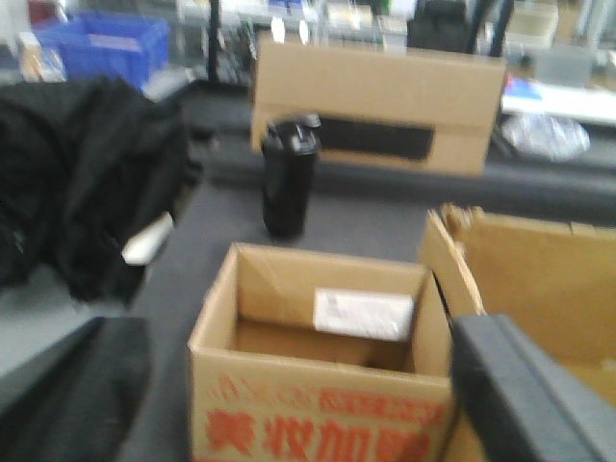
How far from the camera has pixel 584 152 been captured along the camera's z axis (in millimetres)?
1208

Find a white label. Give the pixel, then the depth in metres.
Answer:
(364, 312), 0.493 metres

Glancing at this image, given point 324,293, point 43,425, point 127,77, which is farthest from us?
point 127,77

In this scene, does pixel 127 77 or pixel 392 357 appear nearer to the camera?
pixel 392 357

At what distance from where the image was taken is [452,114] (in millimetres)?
909

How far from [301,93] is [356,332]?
1.699ft

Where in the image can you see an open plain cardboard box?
[549,280]

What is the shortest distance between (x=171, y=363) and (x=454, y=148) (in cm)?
67.8

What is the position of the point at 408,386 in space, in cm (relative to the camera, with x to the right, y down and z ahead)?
(7.9, 12.5, 33.9)

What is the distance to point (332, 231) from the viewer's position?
2.522 ft

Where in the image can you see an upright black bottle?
[290, 177]

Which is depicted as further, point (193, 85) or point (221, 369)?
point (193, 85)

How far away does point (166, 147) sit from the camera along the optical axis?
3.237ft

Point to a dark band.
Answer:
(375, 138)

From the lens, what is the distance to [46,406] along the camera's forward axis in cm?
7.6

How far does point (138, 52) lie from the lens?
47.89 inches

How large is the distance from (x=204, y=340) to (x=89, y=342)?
285mm

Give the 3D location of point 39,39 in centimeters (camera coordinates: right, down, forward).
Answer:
(-61.0, -40.5, 113.9)

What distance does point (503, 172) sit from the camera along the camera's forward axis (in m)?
0.96

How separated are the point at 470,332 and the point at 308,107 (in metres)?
0.83

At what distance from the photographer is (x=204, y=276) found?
65.2cm
